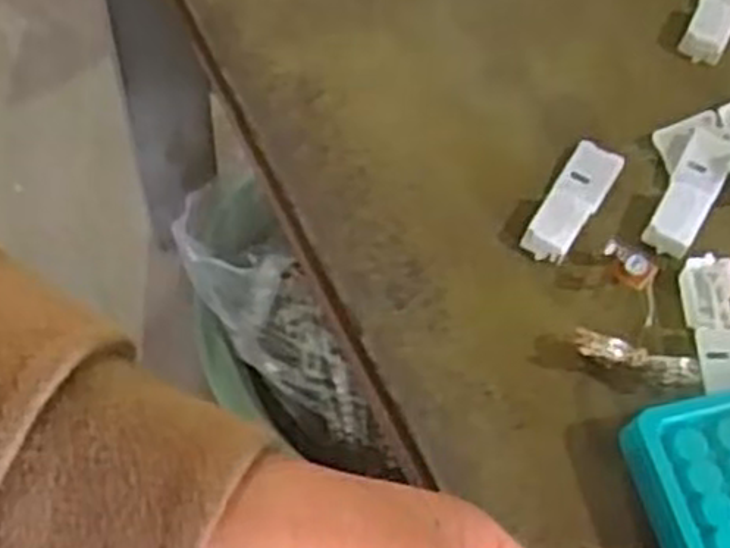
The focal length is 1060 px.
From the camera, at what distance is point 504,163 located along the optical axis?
1.385ft

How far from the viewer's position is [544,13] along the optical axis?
1.507 ft

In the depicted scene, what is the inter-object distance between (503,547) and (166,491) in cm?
8.9

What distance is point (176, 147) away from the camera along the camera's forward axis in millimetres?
1034

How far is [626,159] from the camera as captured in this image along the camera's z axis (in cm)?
42.9

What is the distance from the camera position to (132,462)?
0.233m

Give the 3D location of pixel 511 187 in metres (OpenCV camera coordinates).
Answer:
(0.057, -0.034, 0.418)

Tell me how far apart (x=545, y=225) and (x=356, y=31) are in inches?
4.67

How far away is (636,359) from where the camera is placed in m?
0.373

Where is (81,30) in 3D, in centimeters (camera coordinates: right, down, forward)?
(-34.5, -29.7, 129.6)

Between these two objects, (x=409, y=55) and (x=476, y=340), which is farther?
(x=409, y=55)

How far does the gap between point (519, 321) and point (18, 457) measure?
0.687 ft

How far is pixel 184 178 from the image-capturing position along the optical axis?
107.9 cm

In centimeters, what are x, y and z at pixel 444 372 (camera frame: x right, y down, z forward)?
(2.9, 3.6, 38.2)

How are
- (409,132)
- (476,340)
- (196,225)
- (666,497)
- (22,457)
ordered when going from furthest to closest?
(196,225) → (409,132) → (476,340) → (666,497) → (22,457)

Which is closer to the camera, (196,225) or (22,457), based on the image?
(22,457)

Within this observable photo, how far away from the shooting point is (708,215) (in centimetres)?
41.3

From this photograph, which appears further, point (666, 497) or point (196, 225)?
point (196, 225)

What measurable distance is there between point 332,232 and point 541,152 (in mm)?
91

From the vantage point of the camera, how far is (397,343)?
15.21 inches

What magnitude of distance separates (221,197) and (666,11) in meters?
0.608

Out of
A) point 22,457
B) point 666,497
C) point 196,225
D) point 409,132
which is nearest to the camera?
point 22,457

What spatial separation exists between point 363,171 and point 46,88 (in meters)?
0.969
